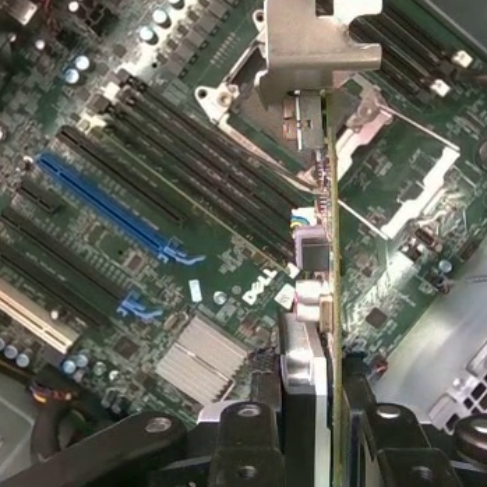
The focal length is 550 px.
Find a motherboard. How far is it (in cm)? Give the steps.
Location: (116, 212)
Endpoints: (19, 33), (415, 322)
Apparent span = √((415 − 19)² + (322 − 33)²) = 490 px
Physical span ≈ 29.3 cm
Depth = focal length × physical span / apparent span = 550 × 29.3 / 490 = 32.9 cm
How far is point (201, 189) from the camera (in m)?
0.330
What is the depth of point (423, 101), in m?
0.325
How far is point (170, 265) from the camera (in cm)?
33.7
